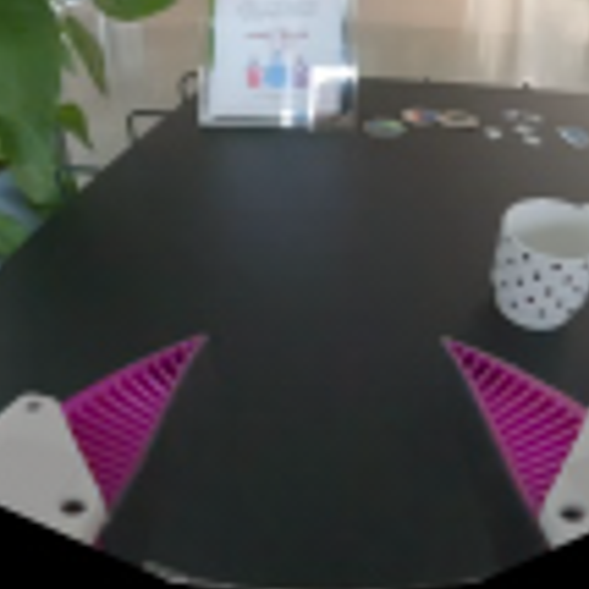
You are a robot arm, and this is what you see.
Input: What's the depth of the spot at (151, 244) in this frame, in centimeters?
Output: I'd estimate 49.8 centimeters.
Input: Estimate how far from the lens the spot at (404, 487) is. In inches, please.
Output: About 11.3 inches.
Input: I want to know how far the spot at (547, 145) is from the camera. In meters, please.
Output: Looks like 0.638 meters.
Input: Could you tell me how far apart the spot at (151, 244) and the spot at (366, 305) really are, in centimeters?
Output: Looks like 23.6 centimeters.
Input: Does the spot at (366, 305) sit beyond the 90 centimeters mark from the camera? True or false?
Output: false
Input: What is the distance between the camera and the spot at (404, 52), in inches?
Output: 103.8 inches, roughly.
